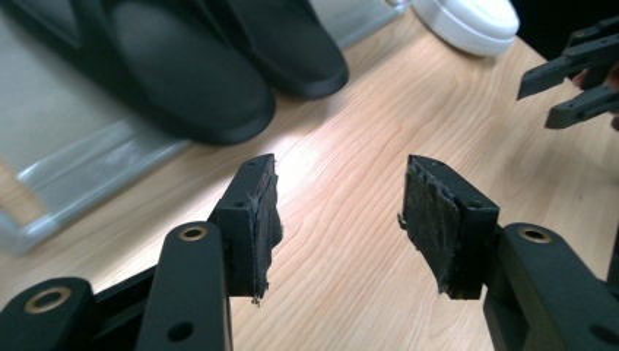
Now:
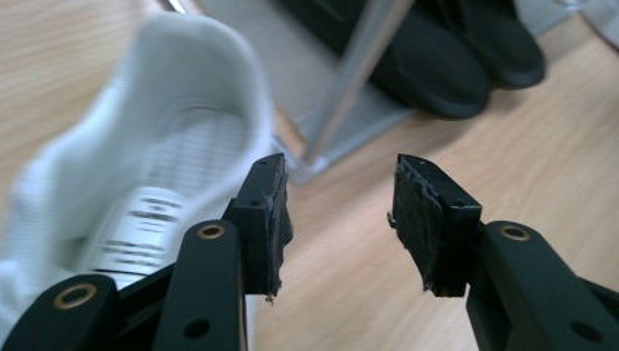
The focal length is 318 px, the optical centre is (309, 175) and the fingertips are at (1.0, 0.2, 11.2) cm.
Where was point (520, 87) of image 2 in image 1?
[322, 96]
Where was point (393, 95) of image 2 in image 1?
[162, 126]
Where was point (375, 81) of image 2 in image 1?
[142, 112]
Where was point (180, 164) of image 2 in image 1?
out of view
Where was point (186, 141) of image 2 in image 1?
out of view
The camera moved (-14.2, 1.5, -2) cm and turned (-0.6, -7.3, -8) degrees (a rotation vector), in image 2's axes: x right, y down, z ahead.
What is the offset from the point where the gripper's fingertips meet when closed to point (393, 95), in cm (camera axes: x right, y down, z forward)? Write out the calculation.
Match in image 1: (162, 126)
Lens distortion: small
With the camera's turn undone = (162, 126) rotated by (0.6, 7.3, 8) degrees = (216, 109)
Parallax in x = 216 − 393 = -177 px
Pixels from centre = 216 − 309 = -93 px
Depth = (focal length × move right − pixels from centre × move ahead) / parallax = (318 × (-14.2) − (-93) × (-2)) / (-177) = (-4515.6 − 186) / (-177) = -4701.6 / (-177) = 26.6 cm
Right of the camera = (x − centre x) × depth / focal length = (393 − 309) × 26.6 / 318 = 7.0 cm
Down from the camera = (y − centre y) × depth / focal length = (95 − 175) × 26.6 / 318 = -6.7 cm
Offset = (right, down, depth) − fingertips = (7.0, -6.7, 26.6) − (1.0, 0.2, 11.2) = (6.0, -6.9, 15.4) cm
Is that point where the fingertips would close? no
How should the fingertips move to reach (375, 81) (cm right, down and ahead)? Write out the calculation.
Match in image 1: (142, 112)
Lens distortion: small
With the camera's turn undone = (142, 112) rotated by (0.6, 7.3, 8) degrees = (200, 93)
Parallax in x = 200 − 375 = -175 px
Pixels from centre = 200 − 309 = -109 px
Depth = (focal length × move right − pixels from centre × move ahead) / parallax = (318 × (-14.2) − (-109) × (-2)) / (-175) = (-4515.6 − 218) / (-175) = -4733.6 / (-175) = 27.0 cm
Right of the camera = (x − centre x) × depth / focal length = (375 − 309) × 27.0 / 318 = 5.6 cm
Down from the camera = (y − centre y) × depth / focal length = (81 − 175) × 27.0 / 318 = -8.0 cm
Offset = (right, down, depth) − fingertips = (5.6, -8.0, 27.0) − (1.0, 0.2, 11.2) = (4.6, -8.2, 15.8) cm
Is that point where the fingertips would close? no
